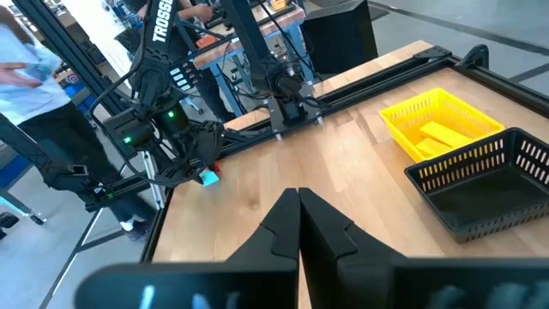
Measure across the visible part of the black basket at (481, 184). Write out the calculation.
Real size ~ 11.3 cm
Edges: (471, 144), (504, 230)
Apparent size = sqrt((504 - 471)**2 + (230 - 144)**2) = 92 px
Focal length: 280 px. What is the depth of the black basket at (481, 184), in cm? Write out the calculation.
Distance from the camera = focal length * real size / apparent size = 280 * 11.3 / 92 = 34.4 cm
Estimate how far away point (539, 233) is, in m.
0.307
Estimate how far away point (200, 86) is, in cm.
204.0
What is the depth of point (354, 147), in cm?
54.2
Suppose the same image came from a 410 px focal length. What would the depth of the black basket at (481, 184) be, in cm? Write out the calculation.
Distance from the camera = focal length * real size / apparent size = 410 * 11.3 / 92 = 50.4 cm
